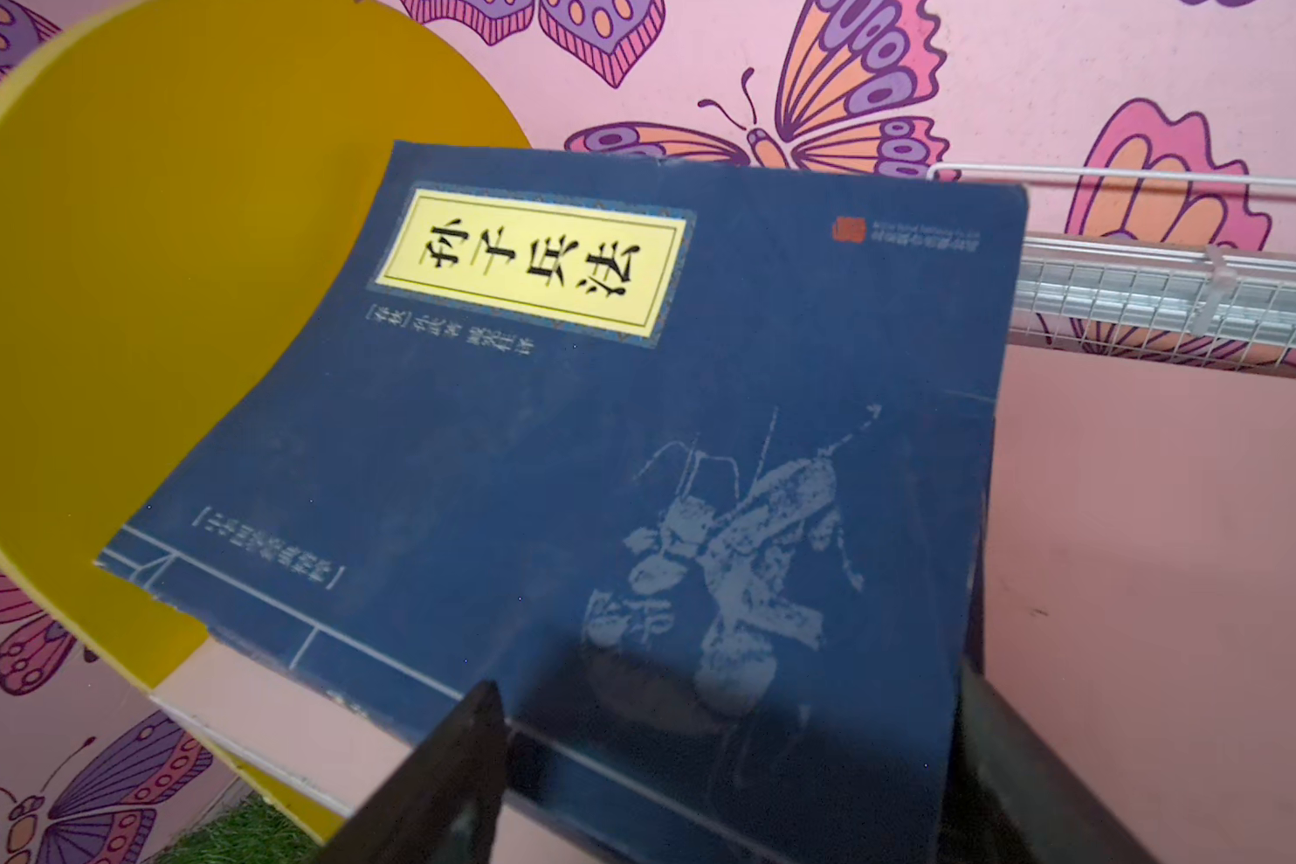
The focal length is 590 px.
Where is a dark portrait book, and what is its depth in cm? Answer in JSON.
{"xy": [604, 460], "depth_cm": 12.5}
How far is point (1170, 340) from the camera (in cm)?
29.5
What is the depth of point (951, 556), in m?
0.099
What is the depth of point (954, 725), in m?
0.091
